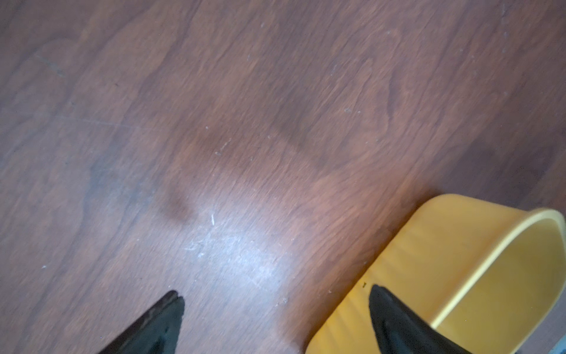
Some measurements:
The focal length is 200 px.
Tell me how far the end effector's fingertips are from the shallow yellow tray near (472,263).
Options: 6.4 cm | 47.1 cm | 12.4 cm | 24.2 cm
12.4 cm
